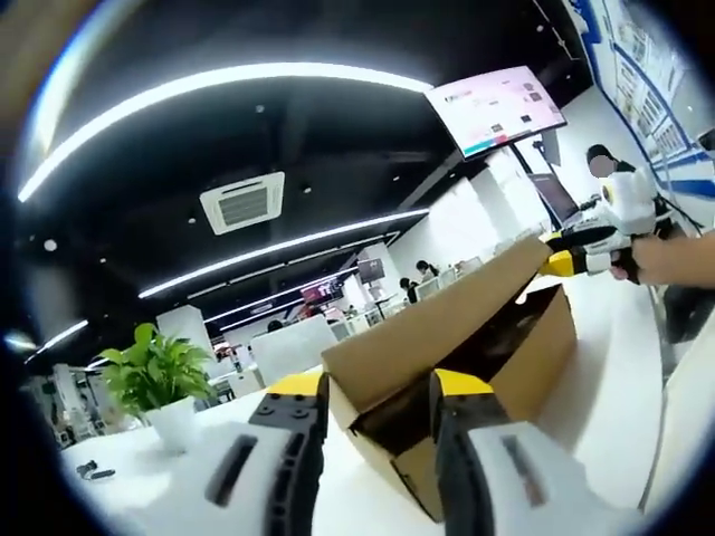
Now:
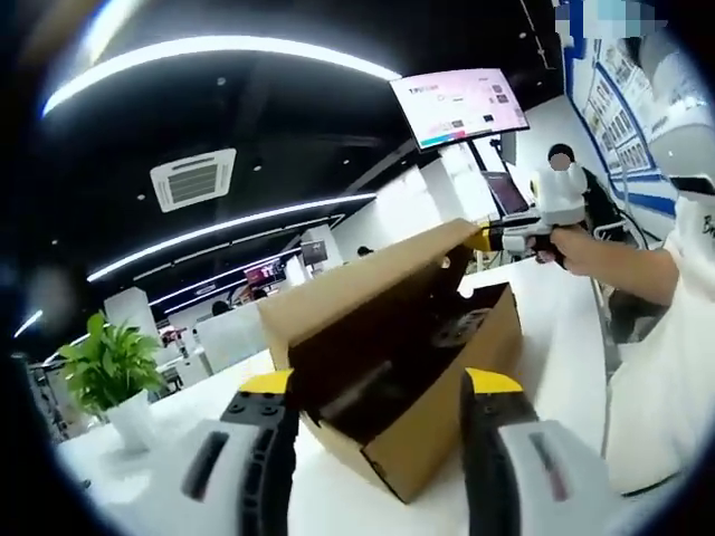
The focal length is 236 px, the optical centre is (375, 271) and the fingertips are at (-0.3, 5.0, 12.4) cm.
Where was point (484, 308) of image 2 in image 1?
[536, 313]
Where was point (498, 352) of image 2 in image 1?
[549, 358]
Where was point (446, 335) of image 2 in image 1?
[498, 343]
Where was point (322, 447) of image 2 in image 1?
[362, 459]
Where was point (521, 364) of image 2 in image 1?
[575, 370]
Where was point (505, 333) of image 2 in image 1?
[558, 338]
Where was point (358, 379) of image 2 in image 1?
[405, 390]
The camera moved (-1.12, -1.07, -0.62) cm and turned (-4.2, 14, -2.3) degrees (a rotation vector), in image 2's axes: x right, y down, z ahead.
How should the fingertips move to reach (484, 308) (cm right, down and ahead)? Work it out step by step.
Match in image 1: (536, 313)
Lens distortion: too large to triangulate
Depth ≈ 32.6 cm
Right of the camera ≈ 16.5 cm
Down from the camera ≈ 5.6 cm
From the fingertips = (right, down, depth) − fingertips = (16.5, 5.6, 32.6) − (-0.3, 5.0, 12.4) = (16.8, 0.6, 20.2) cm
Between the fingers? no
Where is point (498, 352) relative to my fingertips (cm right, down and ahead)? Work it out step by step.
Match in image 1: (549, 358)
Lens distortion: too large to triangulate
Depth ≈ 24.0 cm
Right of the camera ≈ 14.7 cm
Down from the camera ≈ 9.6 cm
From the fingertips = (right, down, depth) − fingertips = (14.7, 9.6, 24.0) − (-0.3, 5.0, 12.4) = (15.0, 4.6, 11.6) cm
Between the fingers? no
